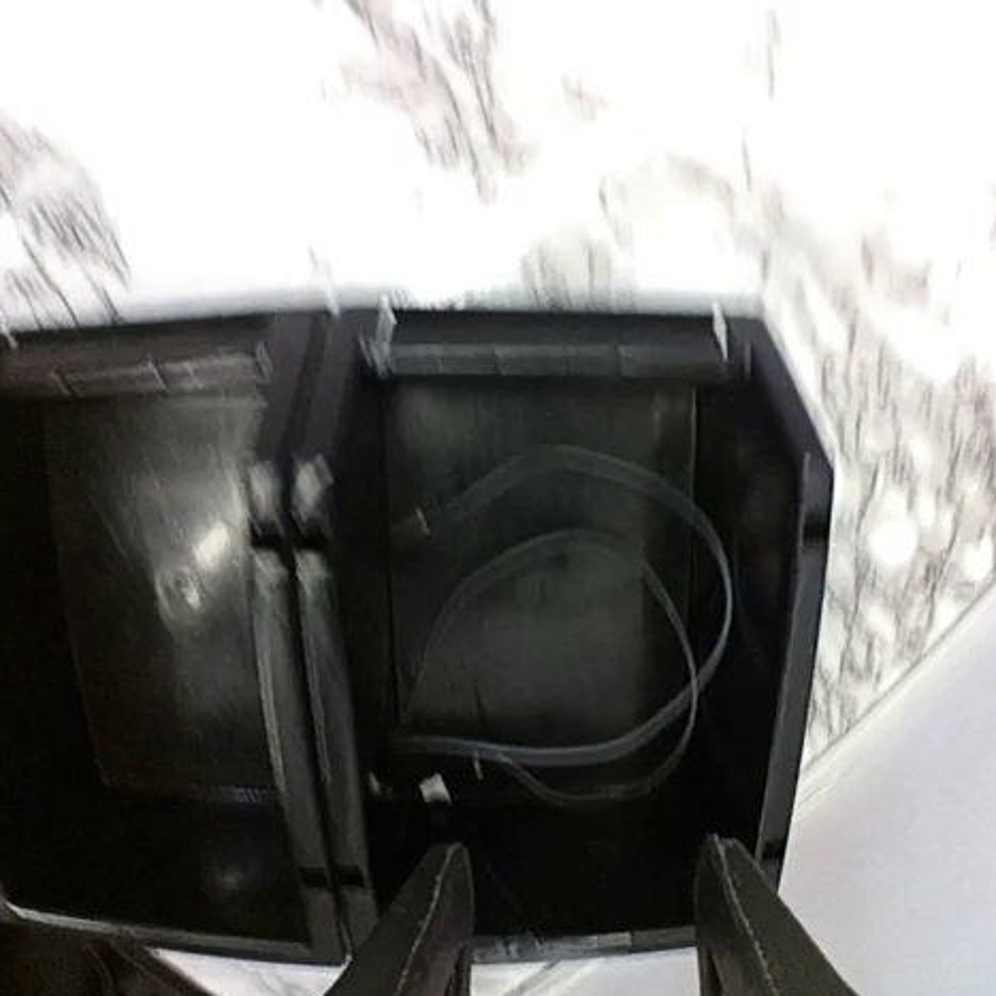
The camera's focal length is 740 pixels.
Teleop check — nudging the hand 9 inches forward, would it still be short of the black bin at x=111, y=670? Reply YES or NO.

NO

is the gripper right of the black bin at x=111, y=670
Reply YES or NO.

YES

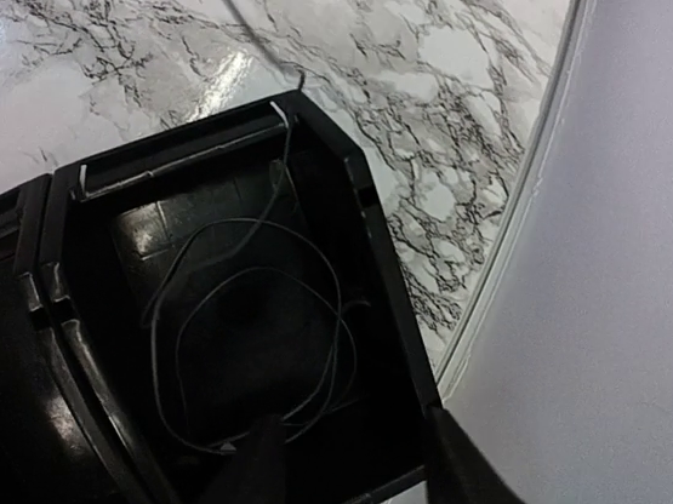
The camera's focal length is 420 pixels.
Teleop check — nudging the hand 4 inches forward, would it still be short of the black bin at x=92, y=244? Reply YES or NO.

NO

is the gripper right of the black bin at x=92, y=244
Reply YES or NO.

YES

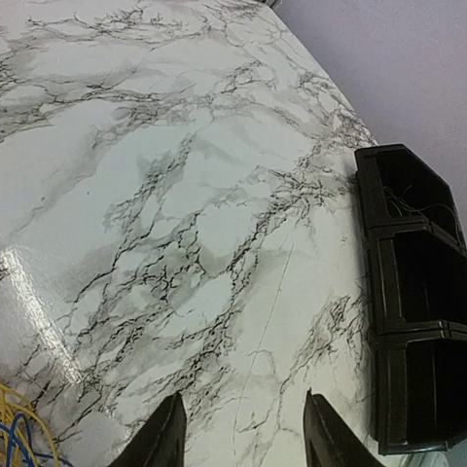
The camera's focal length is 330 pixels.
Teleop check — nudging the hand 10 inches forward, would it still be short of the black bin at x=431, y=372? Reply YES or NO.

NO

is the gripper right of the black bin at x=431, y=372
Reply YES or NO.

NO

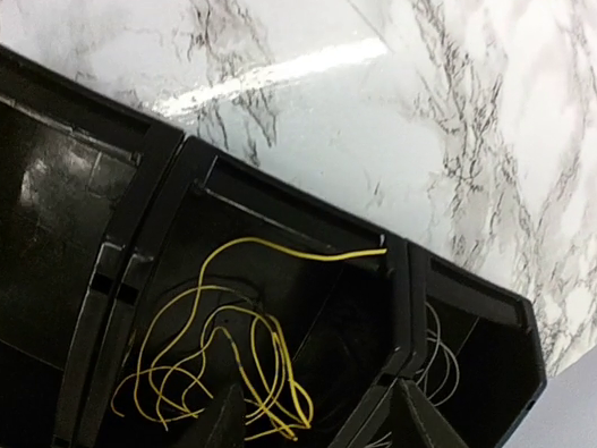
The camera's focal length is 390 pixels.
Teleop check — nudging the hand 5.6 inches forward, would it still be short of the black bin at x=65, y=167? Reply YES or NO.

NO

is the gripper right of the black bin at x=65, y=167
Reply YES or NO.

YES

